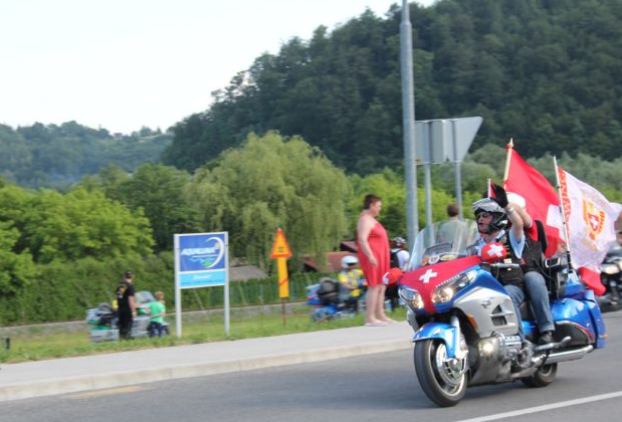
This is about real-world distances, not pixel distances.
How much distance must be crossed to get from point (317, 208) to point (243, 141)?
29.0 ft

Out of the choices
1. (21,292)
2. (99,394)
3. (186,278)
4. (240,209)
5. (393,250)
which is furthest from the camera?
(240,209)

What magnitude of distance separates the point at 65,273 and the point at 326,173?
69.7ft

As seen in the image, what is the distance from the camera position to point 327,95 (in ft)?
213

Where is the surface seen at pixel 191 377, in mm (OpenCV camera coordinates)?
(-1328, 1848, 11191)

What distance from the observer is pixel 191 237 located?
619 inches

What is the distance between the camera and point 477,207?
8.88 metres

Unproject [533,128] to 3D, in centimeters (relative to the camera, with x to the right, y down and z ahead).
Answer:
(1604, -599, 7344)

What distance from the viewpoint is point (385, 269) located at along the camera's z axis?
1580 centimetres

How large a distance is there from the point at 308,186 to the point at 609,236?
215 ft

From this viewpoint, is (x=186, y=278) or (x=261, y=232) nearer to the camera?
(x=186, y=278)

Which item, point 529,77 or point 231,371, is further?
point 529,77

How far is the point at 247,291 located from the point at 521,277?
5616 cm

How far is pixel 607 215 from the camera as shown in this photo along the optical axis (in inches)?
383

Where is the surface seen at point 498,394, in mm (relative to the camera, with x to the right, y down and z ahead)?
(1721, 1680, 9298)

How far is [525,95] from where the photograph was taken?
2748 inches

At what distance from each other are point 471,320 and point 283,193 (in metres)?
65.3

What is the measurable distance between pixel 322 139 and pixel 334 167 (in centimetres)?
243

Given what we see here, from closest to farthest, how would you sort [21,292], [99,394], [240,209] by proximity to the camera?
[99,394]
[21,292]
[240,209]

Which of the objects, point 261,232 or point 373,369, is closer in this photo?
point 373,369

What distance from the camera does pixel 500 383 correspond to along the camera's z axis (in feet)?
29.8

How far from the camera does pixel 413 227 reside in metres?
17.5

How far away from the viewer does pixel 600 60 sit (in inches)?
2479
